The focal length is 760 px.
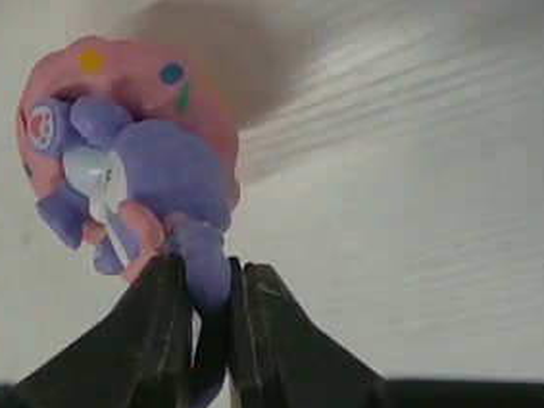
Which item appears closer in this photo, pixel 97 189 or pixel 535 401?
pixel 535 401

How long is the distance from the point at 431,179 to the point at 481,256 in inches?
1.13

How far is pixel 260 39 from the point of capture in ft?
0.69

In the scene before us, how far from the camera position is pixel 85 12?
219mm

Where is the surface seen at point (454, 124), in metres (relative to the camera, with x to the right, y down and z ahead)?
(0.049, -0.022, 0.208)

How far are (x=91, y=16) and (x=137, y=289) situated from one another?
0.13 metres

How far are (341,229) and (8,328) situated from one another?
0.15 meters

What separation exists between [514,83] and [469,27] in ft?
0.06

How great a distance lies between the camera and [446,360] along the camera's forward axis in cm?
25.2

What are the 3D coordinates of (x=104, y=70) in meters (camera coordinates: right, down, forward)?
(-0.040, -0.032, 0.176)

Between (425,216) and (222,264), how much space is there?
10.4 cm

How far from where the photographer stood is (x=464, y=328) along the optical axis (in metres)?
0.24

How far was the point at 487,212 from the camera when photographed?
0.22 m

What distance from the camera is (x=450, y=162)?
0.21 m

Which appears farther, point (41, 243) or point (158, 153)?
point (41, 243)

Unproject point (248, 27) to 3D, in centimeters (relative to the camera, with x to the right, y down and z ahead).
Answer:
(-0.7, -4.9, 20.8)

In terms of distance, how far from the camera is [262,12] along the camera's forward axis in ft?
0.67

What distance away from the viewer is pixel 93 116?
171mm

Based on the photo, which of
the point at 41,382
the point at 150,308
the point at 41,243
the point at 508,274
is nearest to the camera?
the point at 41,382

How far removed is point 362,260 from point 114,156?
0.10 meters

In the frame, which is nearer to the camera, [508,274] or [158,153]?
[158,153]

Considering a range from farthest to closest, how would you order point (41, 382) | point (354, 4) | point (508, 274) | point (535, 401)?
point (508, 274) > point (354, 4) > point (41, 382) > point (535, 401)

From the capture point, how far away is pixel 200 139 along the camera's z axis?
16.9 centimetres
